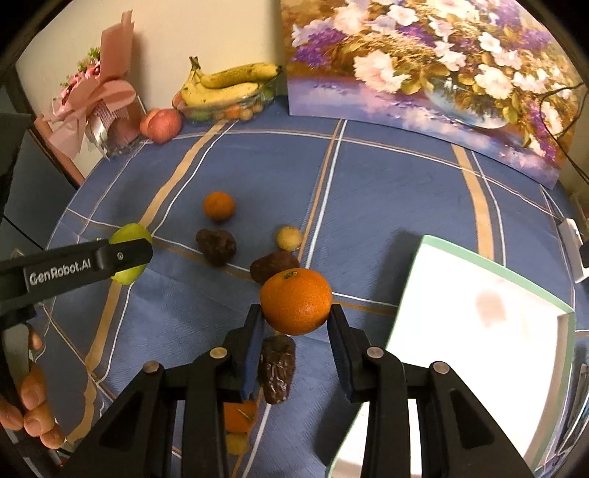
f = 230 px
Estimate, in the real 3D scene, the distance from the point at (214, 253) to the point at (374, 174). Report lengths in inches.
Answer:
8.2 in
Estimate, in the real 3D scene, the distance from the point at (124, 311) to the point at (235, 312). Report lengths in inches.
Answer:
5.9 in
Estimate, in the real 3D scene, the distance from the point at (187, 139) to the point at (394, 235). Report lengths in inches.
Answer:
15.4 in
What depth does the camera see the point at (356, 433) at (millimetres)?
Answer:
135 mm
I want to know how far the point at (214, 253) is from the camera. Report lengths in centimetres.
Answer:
20.8 cm
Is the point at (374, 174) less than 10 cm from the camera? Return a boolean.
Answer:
false
